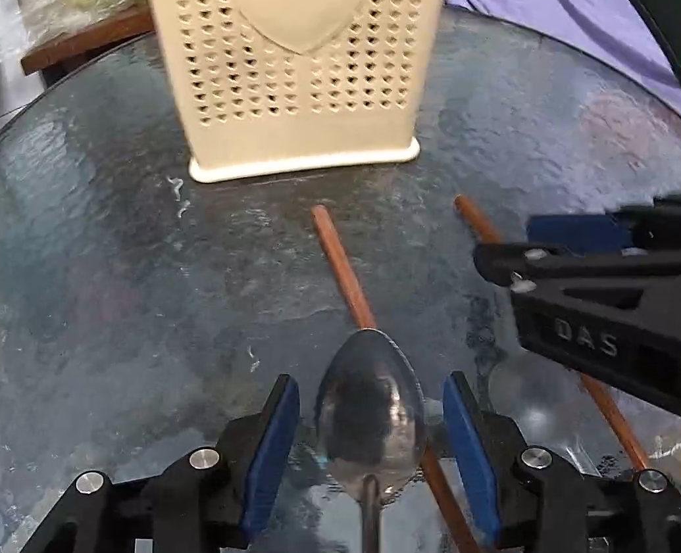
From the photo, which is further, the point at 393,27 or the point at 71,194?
the point at 71,194

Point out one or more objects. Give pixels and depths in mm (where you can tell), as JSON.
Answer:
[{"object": "glass table", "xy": [77, 296]}, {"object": "steel spoon", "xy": [372, 417], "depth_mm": 114}, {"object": "cream perforated utensil holder", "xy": [302, 53], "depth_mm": 167}]

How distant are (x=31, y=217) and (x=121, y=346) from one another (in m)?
0.141

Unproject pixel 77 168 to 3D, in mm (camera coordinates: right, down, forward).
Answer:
(-190, -77, 239)

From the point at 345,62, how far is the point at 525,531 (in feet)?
0.632

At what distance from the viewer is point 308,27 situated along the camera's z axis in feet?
0.510

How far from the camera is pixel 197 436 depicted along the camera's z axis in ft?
0.440

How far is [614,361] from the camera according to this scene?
0.237 ft

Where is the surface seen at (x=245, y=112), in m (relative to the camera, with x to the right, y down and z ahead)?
(-0.050, -0.083, 0.190)

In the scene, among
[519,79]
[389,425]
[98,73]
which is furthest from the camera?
[98,73]

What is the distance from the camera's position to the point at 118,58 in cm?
37.6

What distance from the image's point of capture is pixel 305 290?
174mm

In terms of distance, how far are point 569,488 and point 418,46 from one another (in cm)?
19.0

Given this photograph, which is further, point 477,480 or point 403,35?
point 403,35

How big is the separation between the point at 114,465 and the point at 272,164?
0.556 feet

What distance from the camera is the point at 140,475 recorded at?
12.4 centimetres

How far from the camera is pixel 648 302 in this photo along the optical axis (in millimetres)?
67

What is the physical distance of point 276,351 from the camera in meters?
0.157
